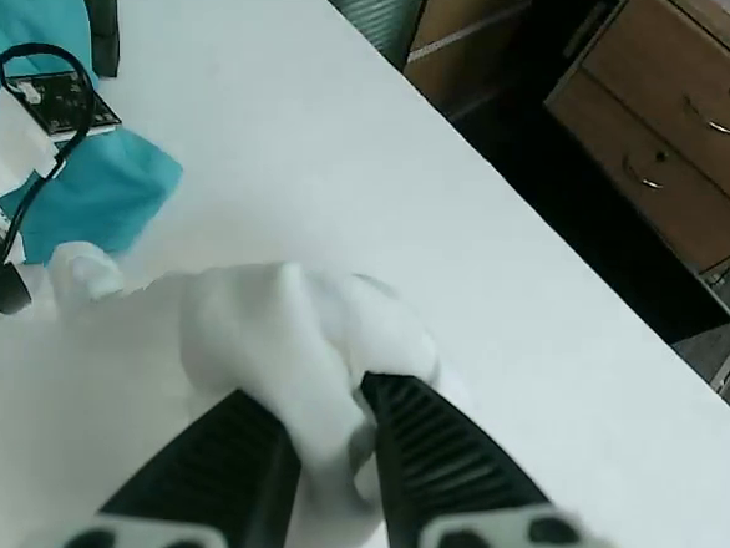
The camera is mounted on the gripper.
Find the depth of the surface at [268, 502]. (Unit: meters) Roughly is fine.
0.09 m
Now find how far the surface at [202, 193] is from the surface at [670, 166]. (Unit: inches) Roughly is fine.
44 in
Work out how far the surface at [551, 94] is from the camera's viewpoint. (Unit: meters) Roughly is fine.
1.37 m
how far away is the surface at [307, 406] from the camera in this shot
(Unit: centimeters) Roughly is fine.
12 cm
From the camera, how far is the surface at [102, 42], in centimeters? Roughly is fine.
45 cm
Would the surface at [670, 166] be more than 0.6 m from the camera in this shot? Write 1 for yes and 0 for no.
1
